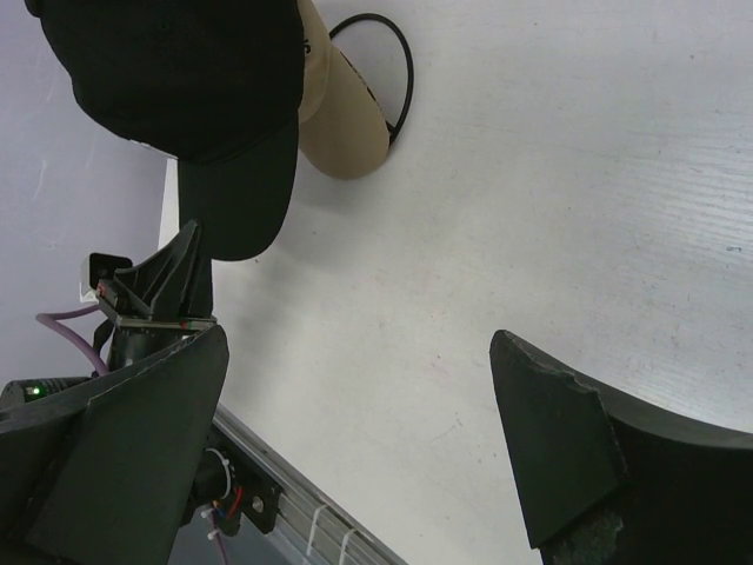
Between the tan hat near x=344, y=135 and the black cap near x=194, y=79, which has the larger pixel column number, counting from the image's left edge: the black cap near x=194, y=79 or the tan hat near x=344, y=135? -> the tan hat
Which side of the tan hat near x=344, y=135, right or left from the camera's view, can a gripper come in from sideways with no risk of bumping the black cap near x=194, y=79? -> right
